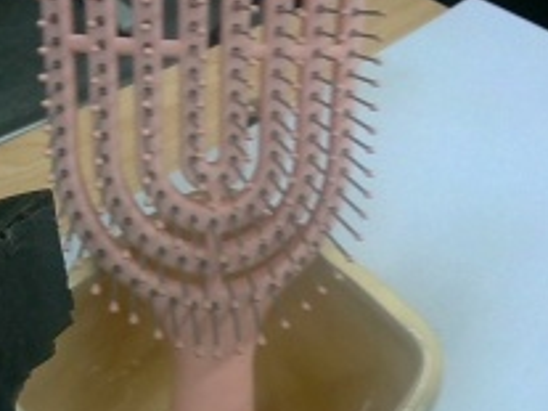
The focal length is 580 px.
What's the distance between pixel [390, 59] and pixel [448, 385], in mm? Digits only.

237

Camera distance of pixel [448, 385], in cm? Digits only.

25

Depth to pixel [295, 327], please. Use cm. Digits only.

18

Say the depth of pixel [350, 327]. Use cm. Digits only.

15

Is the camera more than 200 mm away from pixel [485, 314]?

Yep

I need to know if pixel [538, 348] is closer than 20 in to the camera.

Yep

